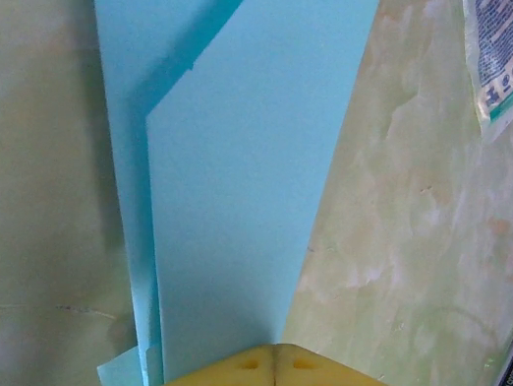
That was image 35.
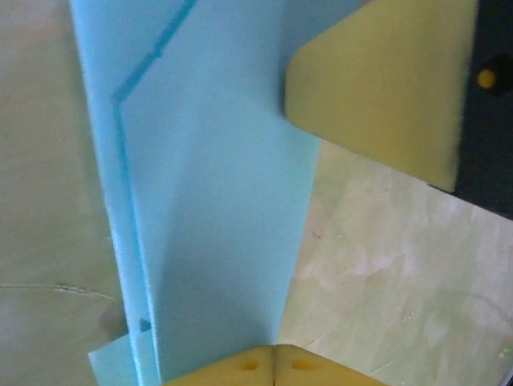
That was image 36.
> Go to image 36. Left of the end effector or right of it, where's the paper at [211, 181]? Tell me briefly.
The answer is left.
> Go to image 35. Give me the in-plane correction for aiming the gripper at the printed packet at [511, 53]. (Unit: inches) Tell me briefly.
I'd say 4.3 inches right and 2.1 inches up.
